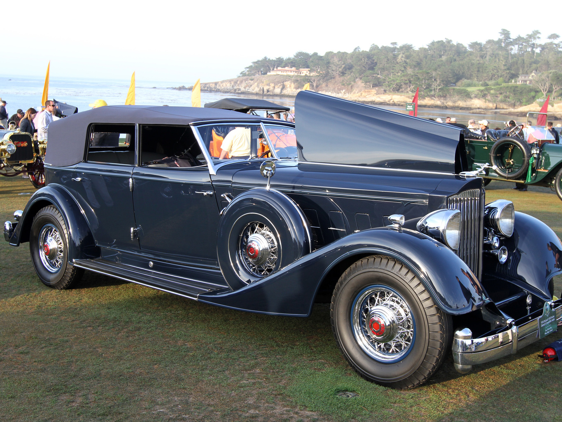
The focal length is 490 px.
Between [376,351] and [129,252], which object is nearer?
[376,351]

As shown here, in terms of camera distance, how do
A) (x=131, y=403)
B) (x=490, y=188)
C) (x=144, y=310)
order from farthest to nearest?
(x=490, y=188) → (x=144, y=310) → (x=131, y=403)

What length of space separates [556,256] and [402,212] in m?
1.45

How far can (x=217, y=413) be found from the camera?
269 cm

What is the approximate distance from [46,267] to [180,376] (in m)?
2.63

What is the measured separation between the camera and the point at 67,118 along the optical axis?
16.8 feet

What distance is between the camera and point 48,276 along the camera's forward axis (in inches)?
195

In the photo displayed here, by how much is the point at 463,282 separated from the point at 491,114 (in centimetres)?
6849

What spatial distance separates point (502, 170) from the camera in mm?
11996

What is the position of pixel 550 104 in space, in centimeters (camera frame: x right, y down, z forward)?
(4154, -1645, 7451)

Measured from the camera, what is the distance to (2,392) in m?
2.86

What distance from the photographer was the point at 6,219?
26.0 ft

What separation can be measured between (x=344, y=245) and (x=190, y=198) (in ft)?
5.47

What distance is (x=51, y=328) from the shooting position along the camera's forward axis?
3.90 meters

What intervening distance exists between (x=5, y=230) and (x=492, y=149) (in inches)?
418

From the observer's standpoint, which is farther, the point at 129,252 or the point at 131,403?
the point at 129,252

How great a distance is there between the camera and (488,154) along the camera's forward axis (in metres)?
12.5

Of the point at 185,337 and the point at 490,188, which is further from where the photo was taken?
the point at 490,188

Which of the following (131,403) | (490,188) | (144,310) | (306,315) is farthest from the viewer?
(490,188)

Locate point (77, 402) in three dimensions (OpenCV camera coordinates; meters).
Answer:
(-1.15, 1.08, 2.78)

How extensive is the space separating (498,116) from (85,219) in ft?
205

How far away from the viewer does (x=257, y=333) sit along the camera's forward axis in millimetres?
3879

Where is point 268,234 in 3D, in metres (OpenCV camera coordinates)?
(-0.09, 0.18, 3.72)
